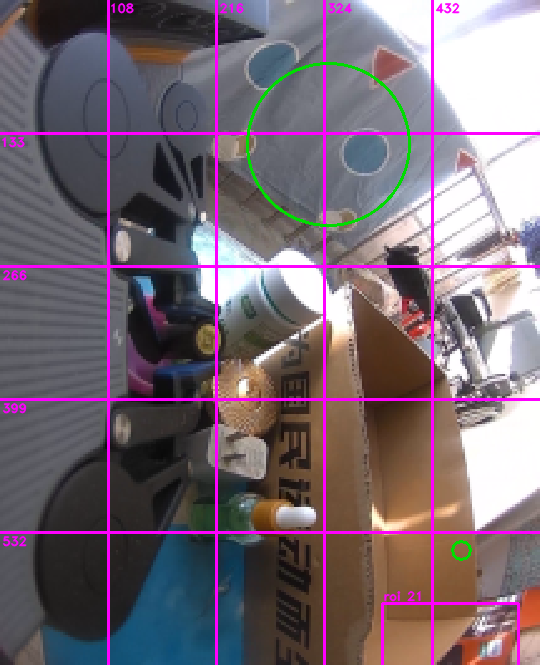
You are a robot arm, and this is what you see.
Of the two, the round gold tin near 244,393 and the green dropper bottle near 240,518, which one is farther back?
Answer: round gold tin
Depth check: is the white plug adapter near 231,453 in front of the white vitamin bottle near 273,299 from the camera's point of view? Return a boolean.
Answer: True
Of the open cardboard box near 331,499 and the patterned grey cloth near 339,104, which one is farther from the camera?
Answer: patterned grey cloth
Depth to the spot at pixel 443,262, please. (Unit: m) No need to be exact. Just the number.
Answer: 1.72
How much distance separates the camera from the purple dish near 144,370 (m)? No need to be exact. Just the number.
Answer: 0.18
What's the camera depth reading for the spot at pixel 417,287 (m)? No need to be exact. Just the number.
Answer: 1.13
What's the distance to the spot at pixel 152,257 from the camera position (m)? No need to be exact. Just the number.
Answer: 0.07
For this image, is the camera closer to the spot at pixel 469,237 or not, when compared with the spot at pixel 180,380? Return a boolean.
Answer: False
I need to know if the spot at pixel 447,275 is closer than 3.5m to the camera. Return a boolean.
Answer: True
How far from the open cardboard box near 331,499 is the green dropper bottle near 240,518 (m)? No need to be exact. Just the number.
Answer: 0.05
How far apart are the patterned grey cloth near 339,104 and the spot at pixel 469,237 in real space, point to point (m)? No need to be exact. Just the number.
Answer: 1.11
